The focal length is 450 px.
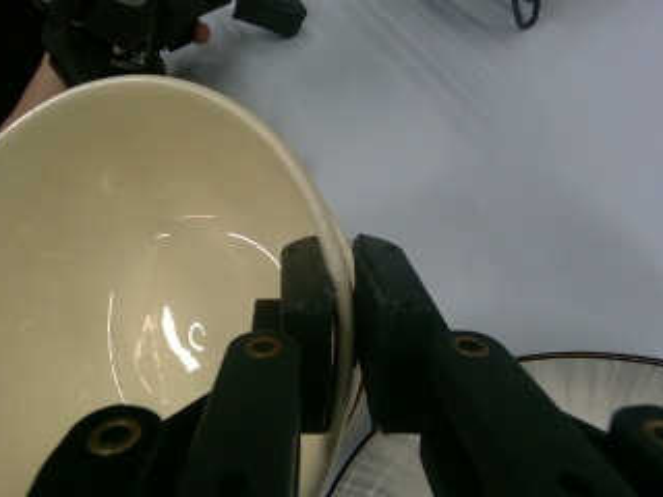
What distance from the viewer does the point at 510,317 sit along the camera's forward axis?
187 mm

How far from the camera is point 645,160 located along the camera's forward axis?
0.187 metres

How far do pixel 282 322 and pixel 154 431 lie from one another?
28mm

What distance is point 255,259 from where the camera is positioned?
0.175m

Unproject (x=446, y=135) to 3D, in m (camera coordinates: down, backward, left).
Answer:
(-0.054, -0.221, -0.055)

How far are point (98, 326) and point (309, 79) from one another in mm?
177

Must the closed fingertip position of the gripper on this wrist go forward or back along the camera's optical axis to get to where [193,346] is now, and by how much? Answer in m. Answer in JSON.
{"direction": "forward", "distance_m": 0.069}

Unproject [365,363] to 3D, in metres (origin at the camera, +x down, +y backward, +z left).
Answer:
(0.022, -0.086, -0.006)

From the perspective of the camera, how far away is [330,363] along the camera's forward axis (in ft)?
0.266

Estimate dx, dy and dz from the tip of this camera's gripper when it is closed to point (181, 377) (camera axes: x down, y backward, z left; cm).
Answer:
(4.7, -6.9, 6.2)

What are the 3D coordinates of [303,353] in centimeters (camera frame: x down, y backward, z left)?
(1.8, -7.8, 0.5)

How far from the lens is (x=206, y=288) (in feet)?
0.593

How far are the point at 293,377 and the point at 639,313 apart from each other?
16.0 cm

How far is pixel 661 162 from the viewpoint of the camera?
0.184 metres

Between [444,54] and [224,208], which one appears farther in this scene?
[444,54]

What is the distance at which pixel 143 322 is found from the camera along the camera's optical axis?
0.605ft

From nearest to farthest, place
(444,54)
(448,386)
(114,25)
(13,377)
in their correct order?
1. (448,386)
2. (13,377)
3. (114,25)
4. (444,54)

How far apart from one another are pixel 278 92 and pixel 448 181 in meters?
0.120

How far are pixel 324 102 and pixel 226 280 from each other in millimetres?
128

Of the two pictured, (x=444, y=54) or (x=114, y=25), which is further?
(x=444, y=54)

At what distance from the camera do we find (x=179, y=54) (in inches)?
12.47

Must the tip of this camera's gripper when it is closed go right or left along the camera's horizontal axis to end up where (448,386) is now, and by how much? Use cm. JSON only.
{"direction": "right", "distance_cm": 1.7}

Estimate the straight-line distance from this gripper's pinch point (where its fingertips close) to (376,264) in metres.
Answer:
0.023

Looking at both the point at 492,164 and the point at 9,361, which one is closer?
the point at 9,361

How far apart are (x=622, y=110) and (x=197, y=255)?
0.186 m

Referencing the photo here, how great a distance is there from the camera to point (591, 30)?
0.688 ft

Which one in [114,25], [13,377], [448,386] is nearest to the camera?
[448,386]
